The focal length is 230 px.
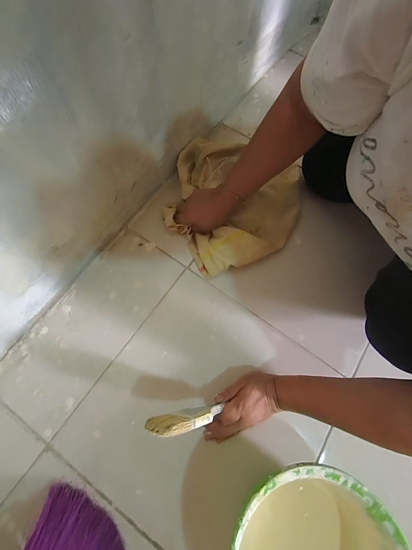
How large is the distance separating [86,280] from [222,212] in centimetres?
32.8

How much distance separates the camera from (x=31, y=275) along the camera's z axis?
0.40m

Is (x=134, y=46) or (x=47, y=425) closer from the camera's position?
(x=134, y=46)

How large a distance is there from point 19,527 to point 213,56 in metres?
0.93

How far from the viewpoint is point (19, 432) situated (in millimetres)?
415

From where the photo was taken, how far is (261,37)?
62.0 cm

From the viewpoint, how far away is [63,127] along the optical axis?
12.10 inches

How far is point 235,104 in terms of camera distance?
27.99 inches

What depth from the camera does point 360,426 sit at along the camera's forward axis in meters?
0.32

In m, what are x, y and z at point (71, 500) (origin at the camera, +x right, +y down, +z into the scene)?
(-0.214, 0.358, 0.372)

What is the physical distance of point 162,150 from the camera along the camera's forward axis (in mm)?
517

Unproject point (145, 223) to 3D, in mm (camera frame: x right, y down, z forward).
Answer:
(-143, -121, 550)

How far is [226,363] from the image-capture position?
0.46m

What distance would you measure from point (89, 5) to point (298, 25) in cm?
95.0

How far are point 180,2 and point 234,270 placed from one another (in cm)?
44.5

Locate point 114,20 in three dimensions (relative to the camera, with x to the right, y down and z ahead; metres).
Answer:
(-0.111, -0.309, 0.283)

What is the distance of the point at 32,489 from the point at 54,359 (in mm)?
203

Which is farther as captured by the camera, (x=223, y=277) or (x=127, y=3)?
(x=223, y=277)

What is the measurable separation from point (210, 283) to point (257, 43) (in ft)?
2.15

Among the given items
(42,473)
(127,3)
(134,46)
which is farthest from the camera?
(42,473)

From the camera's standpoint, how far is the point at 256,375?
1.367ft

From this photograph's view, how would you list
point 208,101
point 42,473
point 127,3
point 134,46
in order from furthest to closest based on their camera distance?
point 208,101 → point 42,473 → point 134,46 → point 127,3

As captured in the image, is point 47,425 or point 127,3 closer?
point 127,3
